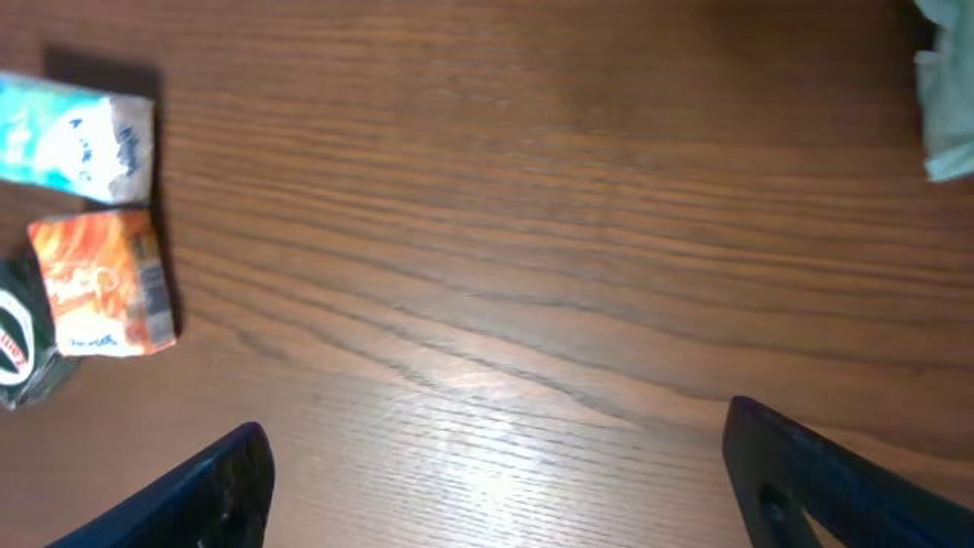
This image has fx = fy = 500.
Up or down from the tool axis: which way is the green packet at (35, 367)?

down

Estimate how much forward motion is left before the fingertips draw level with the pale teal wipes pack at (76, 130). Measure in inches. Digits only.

6.2

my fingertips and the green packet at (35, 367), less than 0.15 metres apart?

no

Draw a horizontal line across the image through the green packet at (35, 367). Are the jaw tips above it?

no

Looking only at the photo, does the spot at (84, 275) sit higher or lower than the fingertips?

higher

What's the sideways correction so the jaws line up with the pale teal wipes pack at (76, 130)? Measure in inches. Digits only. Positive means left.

7.4

